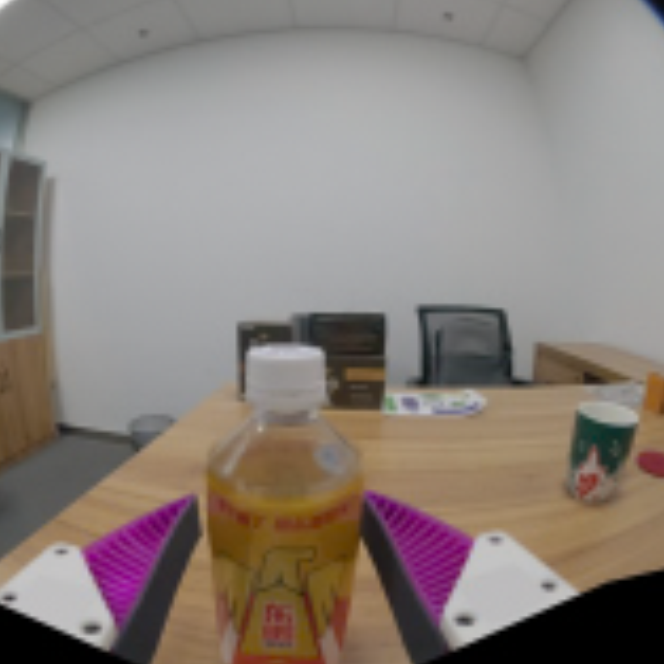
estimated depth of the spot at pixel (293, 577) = 11.0 centimetres.
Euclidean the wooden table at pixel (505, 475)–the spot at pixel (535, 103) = 237.2 centimetres.
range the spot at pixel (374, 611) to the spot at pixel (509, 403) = 58.1 centimetres.
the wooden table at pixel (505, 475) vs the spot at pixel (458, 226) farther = The spot at pixel (458, 226).
